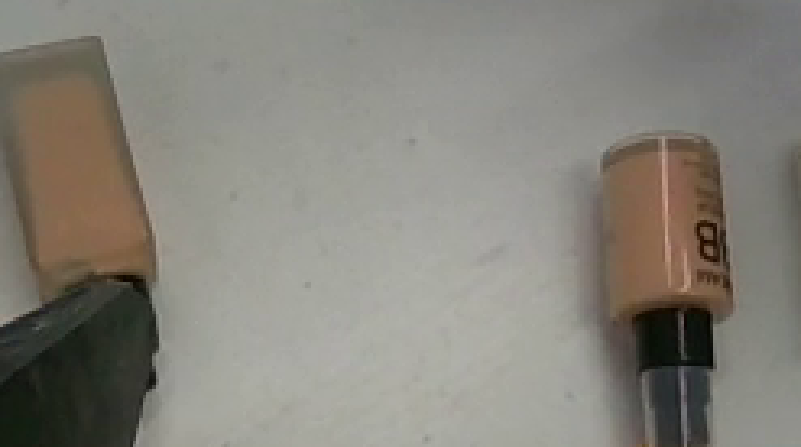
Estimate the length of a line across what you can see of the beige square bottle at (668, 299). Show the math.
Physical size ~ 3.4 cm
Endpoints: (611, 304), (731, 295)
Apparent size = sqrt((731 - 611)**2 + (304 - 295)**2) = 120 px
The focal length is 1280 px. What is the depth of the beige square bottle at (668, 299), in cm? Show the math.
Depth = focal length * physical size / apparent size = 1280 * 3.4 / 120 = 36.3 cm
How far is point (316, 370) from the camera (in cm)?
36.0
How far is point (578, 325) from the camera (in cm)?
38.4
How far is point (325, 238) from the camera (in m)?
0.377
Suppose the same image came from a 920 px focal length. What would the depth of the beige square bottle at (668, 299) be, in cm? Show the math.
Depth = focal length * physical size / apparent size = 920 * 3.4 / 120 = 26.1 cm
